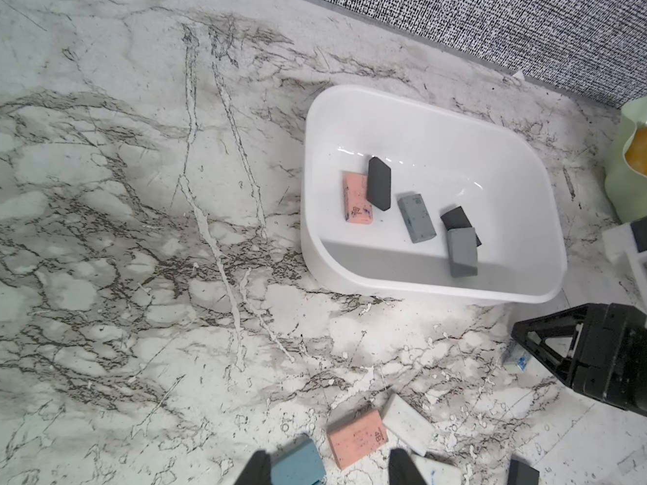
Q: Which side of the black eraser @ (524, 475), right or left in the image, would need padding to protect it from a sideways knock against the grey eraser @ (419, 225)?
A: Left.
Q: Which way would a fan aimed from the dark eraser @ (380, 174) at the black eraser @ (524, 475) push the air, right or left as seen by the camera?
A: Right.
